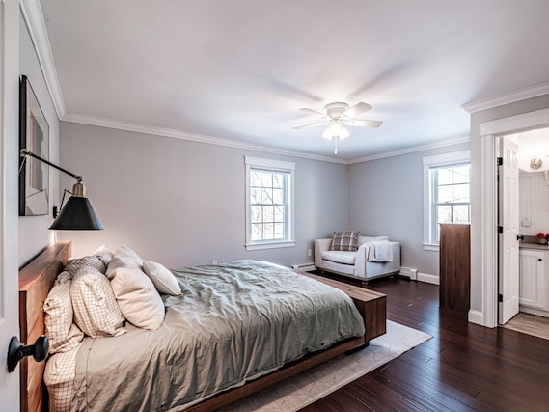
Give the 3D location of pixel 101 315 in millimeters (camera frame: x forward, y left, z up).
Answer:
(1654, 985, -624)

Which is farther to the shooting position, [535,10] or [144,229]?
[144,229]

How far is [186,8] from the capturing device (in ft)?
5.69

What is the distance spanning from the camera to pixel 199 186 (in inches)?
180

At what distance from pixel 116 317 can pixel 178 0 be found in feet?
6.28

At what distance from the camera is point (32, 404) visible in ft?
4.12

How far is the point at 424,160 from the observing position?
16.7 ft

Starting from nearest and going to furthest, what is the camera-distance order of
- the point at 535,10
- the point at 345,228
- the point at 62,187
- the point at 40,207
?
the point at 535,10
the point at 40,207
the point at 62,187
the point at 345,228

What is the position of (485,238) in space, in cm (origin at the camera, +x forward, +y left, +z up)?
(303, -234, -36)

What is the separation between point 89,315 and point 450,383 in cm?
252

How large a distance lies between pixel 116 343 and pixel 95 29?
202 cm

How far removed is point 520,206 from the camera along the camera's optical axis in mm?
3874

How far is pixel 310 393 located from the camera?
202 centimetres

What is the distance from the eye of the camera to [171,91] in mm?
2904

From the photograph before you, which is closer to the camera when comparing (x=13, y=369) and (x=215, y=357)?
(x=13, y=369)

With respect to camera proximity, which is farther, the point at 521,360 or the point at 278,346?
the point at 521,360

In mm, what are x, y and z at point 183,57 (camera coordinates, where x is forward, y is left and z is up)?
(2275, 718, 1182)

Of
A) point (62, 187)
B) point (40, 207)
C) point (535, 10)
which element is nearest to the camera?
point (535, 10)

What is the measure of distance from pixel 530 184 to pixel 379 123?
2540 millimetres

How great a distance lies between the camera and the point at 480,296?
310cm

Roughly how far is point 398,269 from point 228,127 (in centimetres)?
412

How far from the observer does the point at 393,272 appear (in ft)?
17.5

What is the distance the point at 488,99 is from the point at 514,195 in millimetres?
1237
